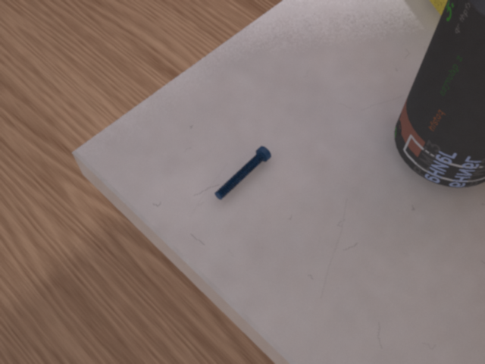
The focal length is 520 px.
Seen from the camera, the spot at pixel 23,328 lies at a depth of 35.5 inches.
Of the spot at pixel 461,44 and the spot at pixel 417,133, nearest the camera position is the spot at pixel 461,44.
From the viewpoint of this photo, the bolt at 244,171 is 12.0 inches away.
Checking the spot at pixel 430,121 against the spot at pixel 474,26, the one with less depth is the spot at pixel 474,26.
